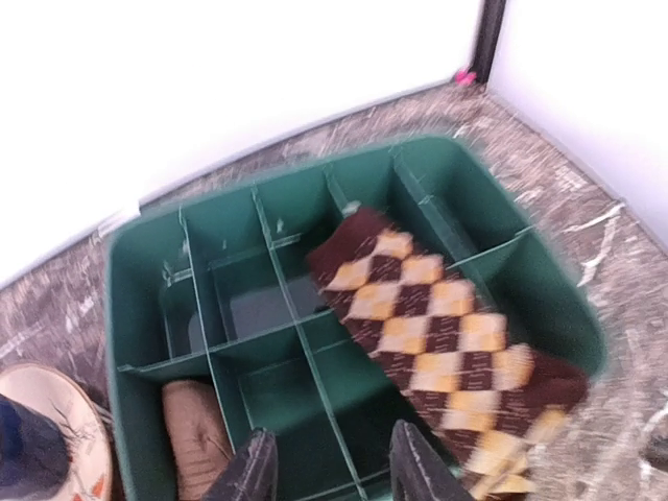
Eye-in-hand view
Report the depth value at the spot at pixel [538, 442]. Measure in cm. Use a full sentence.
From the lens, the spot at pixel [538, 442] is about 15.2 cm away.

Report the depth value at the spot at pixel [483, 371]. Measure in cm. Use a full sentence.
From the lens, the spot at pixel [483, 371] is about 18.0 cm away.

Report the depth value at the spot at pixel [438, 374]. Measure in cm. Use a full sentence.
From the lens, the spot at pixel [438, 374] is about 18.5 cm away.

Report the depth value at the spot at pixel [457, 125]. Measure in cm. Use a full sentence.
From the lens, the spot at pixel [457, 125] is about 42.8 cm away.

Report the depth value at the spot at pixel [242, 428]. Measure in cm. Use a full sentence.
From the lens, the spot at pixel [242, 428] is about 21.6 cm away.

Report the depth value at the spot at pixel [477, 168]. Measure in cm. Use a full sentence.
From the lens, the spot at pixel [477, 168] is about 27.1 cm away.

Looking at this photo, what's the depth of the spot at pixel [293, 65] in cm? Use a full sentence.
Looking through the camera, the spot at pixel [293, 65] is about 37.9 cm away.

I'd like to know the distance between the spot at pixel [483, 371] and the spot at pixel [242, 428]. Measure in cm. Use a full sentence.
As the crow flies, the spot at pixel [483, 371] to the spot at pixel [242, 428] is 15.7 cm.

